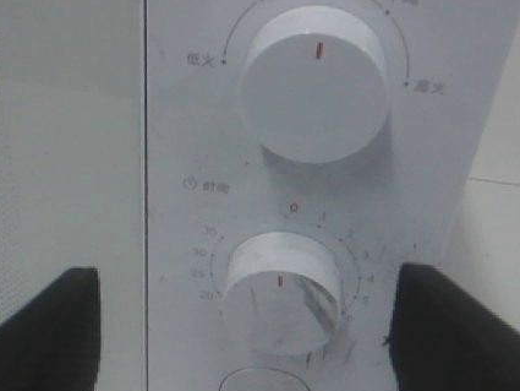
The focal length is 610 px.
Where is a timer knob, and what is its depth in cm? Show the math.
Position in the image: (284, 291)
Opposite edges: (282, 232), (282, 354)
Size in the image = 354 - 232 = 122 px
Actual size ≈ 4.0 cm
Distance from the camera = focal length × actual size / size in the image = 610 × 4.0 / 122 = 20.0 cm
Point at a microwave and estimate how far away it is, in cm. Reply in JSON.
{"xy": [207, 91], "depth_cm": 17.0}
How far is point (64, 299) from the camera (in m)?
0.10
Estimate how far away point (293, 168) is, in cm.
17.9
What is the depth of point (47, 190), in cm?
19.7
